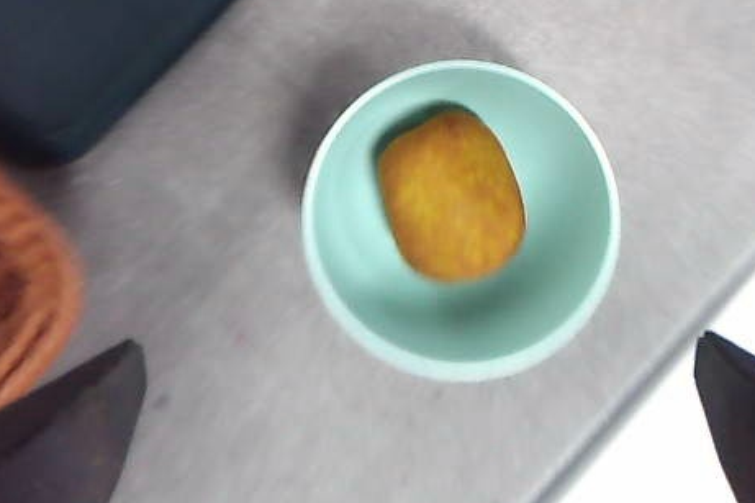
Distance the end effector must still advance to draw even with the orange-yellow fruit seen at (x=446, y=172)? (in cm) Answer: 16.9
